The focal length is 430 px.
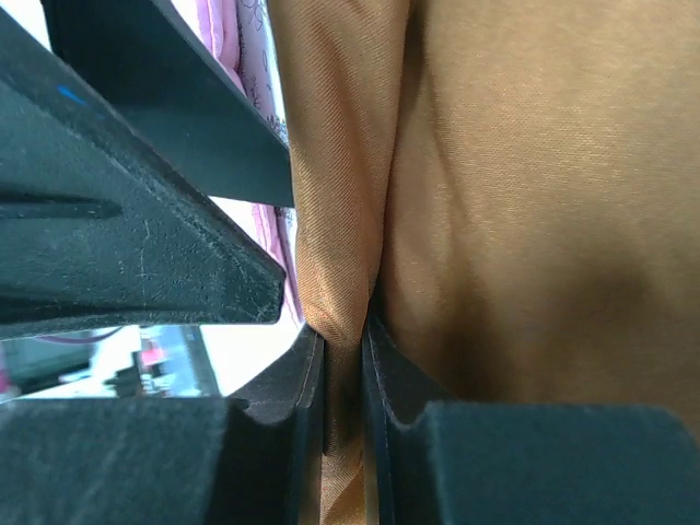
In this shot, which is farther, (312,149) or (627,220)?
(312,149)

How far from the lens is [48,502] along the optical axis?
2.9 cm

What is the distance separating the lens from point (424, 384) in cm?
8.5

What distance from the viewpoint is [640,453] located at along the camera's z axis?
31mm

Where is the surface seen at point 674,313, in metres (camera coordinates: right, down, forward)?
(0.055, 0.008, 0.072)

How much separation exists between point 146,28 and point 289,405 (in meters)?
0.108

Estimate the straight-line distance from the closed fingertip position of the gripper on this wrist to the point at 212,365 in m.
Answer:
0.312

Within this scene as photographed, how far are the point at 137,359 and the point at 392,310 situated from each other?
1.138 meters

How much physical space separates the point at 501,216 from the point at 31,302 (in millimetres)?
95

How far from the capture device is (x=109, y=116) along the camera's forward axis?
2.62 inches

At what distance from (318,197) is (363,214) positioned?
1.3cm

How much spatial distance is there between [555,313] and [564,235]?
0.017 m

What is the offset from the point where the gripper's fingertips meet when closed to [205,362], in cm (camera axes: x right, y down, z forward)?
(-15.2, 8.1, 30.3)

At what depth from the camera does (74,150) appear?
0.065 meters

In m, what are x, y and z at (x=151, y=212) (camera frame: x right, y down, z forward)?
(-0.033, -0.009, 0.071)

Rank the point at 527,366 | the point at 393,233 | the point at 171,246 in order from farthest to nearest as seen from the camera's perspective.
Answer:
the point at 393,233 → the point at 527,366 → the point at 171,246

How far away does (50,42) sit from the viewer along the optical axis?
11.7 cm

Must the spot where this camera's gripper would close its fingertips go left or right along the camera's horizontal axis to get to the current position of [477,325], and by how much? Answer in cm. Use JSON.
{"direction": "right", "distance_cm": 3.3}

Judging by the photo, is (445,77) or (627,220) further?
(445,77)

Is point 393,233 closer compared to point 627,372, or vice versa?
point 627,372

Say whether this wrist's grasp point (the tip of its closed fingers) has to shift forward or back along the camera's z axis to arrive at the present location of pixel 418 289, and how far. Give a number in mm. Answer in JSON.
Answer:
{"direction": "back", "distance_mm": 27}

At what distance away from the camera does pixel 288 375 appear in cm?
8.9

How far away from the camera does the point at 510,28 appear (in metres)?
0.086

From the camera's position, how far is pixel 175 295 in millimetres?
80

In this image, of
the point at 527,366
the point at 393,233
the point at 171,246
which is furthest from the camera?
the point at 393,233

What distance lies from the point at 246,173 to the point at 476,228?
2.94 inches

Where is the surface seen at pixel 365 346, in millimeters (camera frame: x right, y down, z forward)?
(4, 20, 111)
